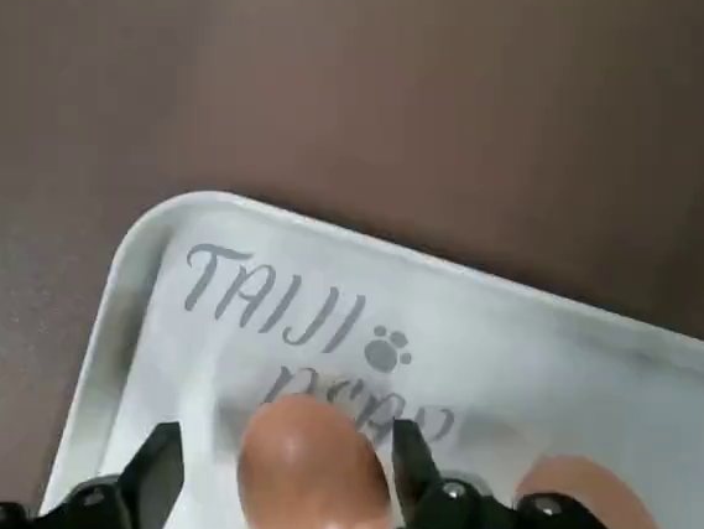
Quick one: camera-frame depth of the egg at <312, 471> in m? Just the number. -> 0.130
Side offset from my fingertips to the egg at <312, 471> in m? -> right 0.007
